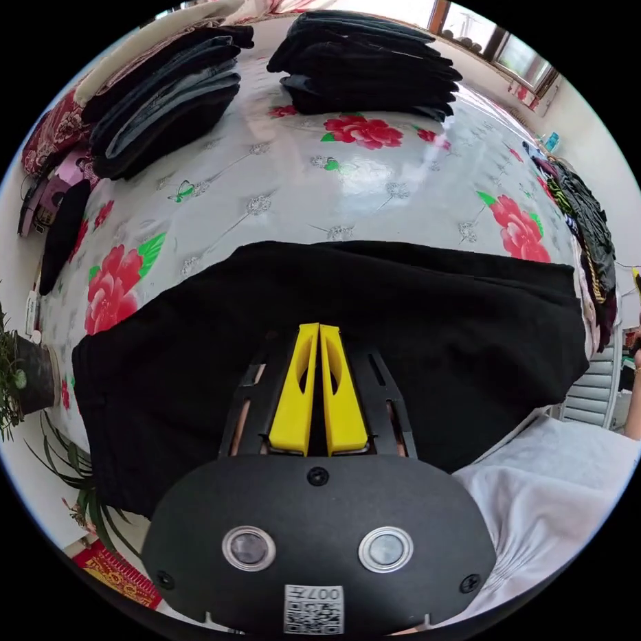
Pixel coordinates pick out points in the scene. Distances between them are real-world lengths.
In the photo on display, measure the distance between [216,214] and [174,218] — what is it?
0.267ft

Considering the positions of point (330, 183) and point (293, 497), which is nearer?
point (293, 497)

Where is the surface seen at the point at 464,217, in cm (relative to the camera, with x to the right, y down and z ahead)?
(22.7, -16.5, 23.0)

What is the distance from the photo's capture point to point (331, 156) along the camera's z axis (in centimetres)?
24.3

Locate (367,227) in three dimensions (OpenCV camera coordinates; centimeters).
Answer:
(5.9, -11.8, 22.4)

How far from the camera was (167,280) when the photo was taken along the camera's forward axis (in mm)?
210

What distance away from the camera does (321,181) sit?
0.235 meters

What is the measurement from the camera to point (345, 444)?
59 mm

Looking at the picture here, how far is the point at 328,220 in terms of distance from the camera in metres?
0.225

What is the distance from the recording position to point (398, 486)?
0.133 ft

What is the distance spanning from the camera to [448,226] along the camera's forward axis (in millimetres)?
227

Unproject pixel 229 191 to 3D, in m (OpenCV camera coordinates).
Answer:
(-0.134, -0.192, 0.232)

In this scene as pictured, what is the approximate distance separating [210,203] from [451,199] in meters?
0.375

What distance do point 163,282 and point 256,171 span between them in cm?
21.3

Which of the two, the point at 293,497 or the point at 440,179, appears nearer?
the point at 293,497

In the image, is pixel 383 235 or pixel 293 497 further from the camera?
pixel 383 235

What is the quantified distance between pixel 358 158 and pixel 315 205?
13.1cm

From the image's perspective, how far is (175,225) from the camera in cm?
22.3

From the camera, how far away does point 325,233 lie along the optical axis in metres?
0.222

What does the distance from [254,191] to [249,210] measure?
37 millimetres

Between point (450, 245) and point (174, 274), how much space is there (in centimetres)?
37.8
